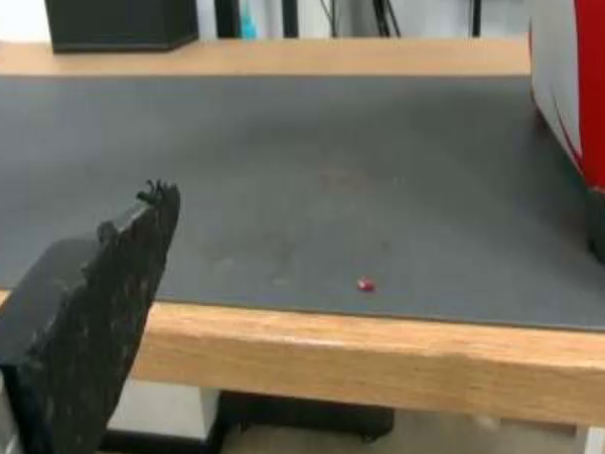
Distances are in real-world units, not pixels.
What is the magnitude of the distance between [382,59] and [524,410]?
505mm

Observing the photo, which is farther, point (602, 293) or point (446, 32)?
point (446, 32)

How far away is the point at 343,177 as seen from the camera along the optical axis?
35.7cm

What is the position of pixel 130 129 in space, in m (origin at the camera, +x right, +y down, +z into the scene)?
(-0.160, -0.069, 0.471)

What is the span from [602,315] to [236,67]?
543 millimetres

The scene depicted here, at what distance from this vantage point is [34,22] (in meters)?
0.954

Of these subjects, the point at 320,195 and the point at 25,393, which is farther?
the point at 320,195

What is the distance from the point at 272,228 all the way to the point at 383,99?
24.3 cm

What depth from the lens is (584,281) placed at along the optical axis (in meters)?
0.241

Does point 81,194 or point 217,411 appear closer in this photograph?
point 81,194

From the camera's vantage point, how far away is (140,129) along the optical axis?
46.9cm

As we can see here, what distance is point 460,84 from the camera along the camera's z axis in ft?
1.765

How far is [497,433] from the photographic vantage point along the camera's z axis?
1.197 m

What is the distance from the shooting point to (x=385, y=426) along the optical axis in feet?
3.963

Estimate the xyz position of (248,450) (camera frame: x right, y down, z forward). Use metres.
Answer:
(-0.131, 0.410, 1.236)

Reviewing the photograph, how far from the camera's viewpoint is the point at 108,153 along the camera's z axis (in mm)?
425

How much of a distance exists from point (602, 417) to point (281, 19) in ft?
5.151

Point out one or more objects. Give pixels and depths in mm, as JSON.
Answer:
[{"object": "tiny red crumb", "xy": [365, 283], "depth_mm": 252}]
